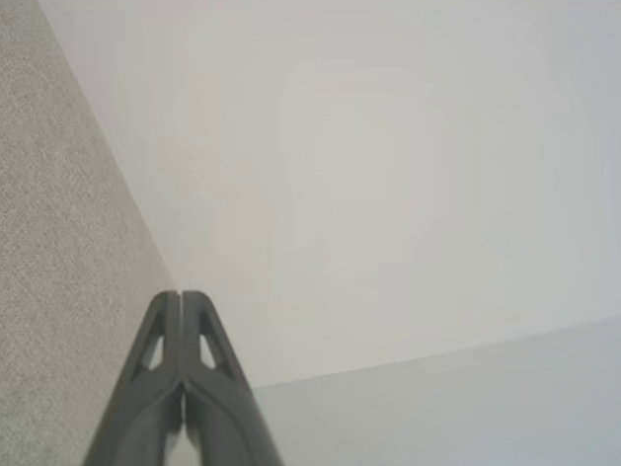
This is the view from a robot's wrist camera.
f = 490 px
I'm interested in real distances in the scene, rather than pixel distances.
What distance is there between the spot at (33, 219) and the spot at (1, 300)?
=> 0.056 m
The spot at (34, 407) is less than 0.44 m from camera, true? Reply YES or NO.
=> YES
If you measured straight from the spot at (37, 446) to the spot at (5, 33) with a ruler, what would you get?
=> 0.245 m
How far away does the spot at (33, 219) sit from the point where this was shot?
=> 0.236 m
